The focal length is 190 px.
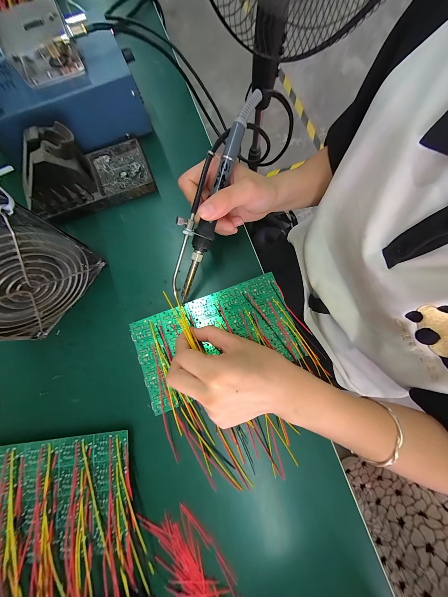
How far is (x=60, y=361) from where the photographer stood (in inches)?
9.04

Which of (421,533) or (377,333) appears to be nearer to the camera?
(377,333)

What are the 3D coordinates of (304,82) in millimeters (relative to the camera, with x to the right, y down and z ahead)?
(498, -1338, 1203)

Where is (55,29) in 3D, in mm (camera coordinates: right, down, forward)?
(-170, -271, 197)

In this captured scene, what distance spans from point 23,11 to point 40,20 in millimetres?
16

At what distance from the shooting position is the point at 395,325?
21.4 cm

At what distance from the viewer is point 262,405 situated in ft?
0.570

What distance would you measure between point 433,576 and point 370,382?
398 millimetres

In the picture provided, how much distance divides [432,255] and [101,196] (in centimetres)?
35.7

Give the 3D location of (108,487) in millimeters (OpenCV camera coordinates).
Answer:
(-114, 186, 192)

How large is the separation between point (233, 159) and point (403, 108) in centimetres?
15.2

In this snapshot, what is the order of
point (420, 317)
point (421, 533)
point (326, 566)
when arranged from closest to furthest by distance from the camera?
1. point (420, 317)
2. point (326, 566)
3. point (421, 533)

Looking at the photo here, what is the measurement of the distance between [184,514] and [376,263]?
0.327m

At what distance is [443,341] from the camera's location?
17.5 centimetres

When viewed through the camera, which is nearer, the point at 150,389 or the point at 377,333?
the point at 150,389

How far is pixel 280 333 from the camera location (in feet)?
0.719

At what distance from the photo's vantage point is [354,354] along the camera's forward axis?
32.8cm

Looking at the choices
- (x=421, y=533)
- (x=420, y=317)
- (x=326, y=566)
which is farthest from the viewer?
(x=421, y=533)

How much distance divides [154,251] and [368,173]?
0.854 feet

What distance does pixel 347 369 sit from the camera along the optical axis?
351mm

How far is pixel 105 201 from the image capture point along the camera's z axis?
0.252 m

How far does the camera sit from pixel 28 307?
19.2cm
